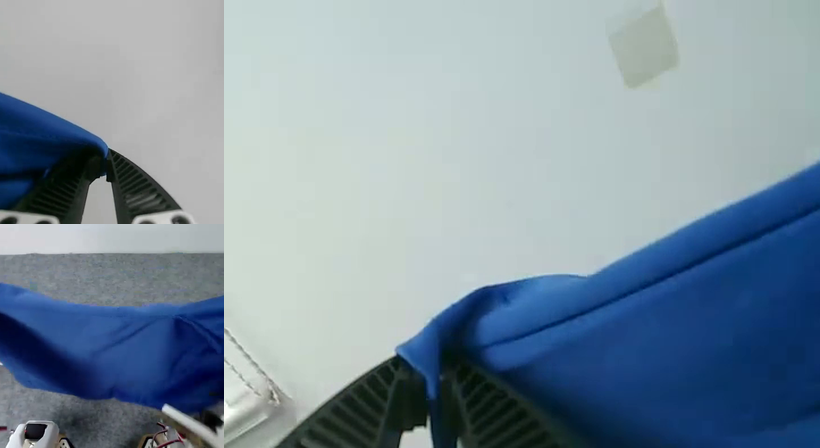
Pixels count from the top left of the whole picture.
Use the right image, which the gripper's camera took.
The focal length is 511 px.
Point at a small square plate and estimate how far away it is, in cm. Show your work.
Pixel: (643, 43)
Edges: (616, 58), (672, 35)
Apparent size = √((672 - 616)² + (58 - 35)²) = 61 px
True size ≈ 6.2 cm
Depth = focal length × true size / apparent size = 511 × 6.2 / 61 = 51.9 cm
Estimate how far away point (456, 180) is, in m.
0.593
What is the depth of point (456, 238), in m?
0.613
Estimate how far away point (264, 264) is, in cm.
61.9
